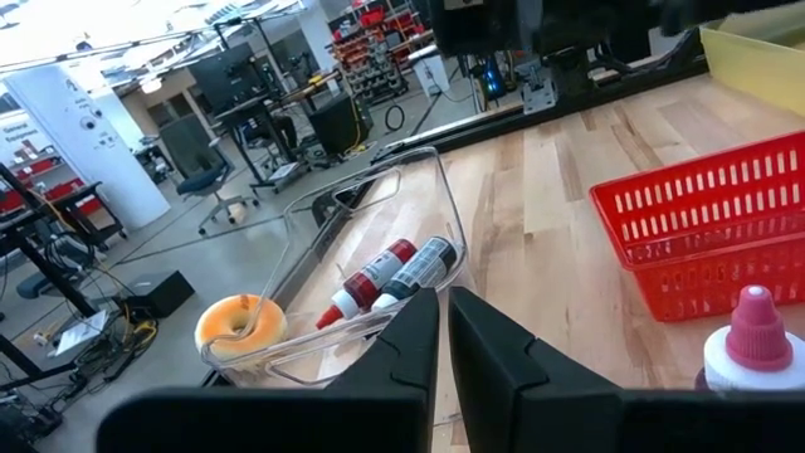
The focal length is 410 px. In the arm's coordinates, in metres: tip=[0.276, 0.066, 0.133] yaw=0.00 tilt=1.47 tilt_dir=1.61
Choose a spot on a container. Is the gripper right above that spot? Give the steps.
Container: at (702, 218)
Going straight down, the gripper lands: below the picture
Error right in the picture ≈ 0.174 m
Error up in the picture ≈ 0.190 m
Picture right, in the arm's axes = (cos(yaw), sin(yaw)) = (cos(0.00), sin(0.00)) = (1.000, 0.000)
Picture up, in the arm's axes = (-sin(yaw), cos(yaw)) = (0.000, 1.000)
Move = error right × picture right + error up × picture up = 0.174 × (1.000, 0.000) + 0.190 × (0.000, 1.000) = (0.174, 0.190) m
Goal = tip + move = (0.276, 0.066) + (0.174, 0.190) = (0.450, 0.256) m
Distance to move = √(0.174² + 0.190²) = 0.258 m
Lined up (within 0.02 m)? 0.258 ≥ 0.02, so no
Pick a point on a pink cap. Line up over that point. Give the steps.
Pink cap: at (759, 345)
Going straight down, the gripper lands: below the picture
Error right in the picture ≈ 0.085 m
Error up in the picture ≈ 0.010 m
Picture right, in the arm's axes = (cos(yaw), sin(yaw)) = (cos(0.00), sin(0.00)) = (1.000, 0.000)
Picture up, in the arm's axes = (-sin(yaw), cos(yaw)) = (0.000, 1.000)
Move = error right × picture right + error up × picture up = 0.085 × (1.000, 0.000) + 0.010 × (0.000, 1.000) = (0.085, 0.010) m
Goal = tip + move = (0.276, 0.066) + (0.085, 0.010) = (0.361, 0.076) m
Distance to move = √(0.085² + 0.010²) = 0.086 m
Lined up to begin with (within 0.02 m)? 0.086 ≥ 0.02, so no
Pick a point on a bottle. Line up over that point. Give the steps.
Bottle: at (354, 300)
Going straight down, the gripper lands: below the picture
Error right in the picture ≈ -0.113 m
Error up in the picture ≈ 0.213 m
Picture right, in the arm's axes = (cos(yaw), sin(yaw)) = (cos(0.00), sin(0.00)) = (1.000, 0.000)
Picture up, in the arm's axes = (-sin(yaw), cos(yaw)) = (0.000, 1.000)
Move = error right × picture right + error up × picture up = -0.113 × (1.000, 0.000) + 0.213 × (0.000, 1.000) = (-0.113, 0.213) m
Goal = tip + move = (0.276, 0.066) + (-0.113, 0.213) = (0.163, 0.279) m
Distance to move = √((-0.113)² + 0.213²) = 0.241 m
Lined up to begin with (within 0.02 m)? 0.241 ≥ 0.02, so no
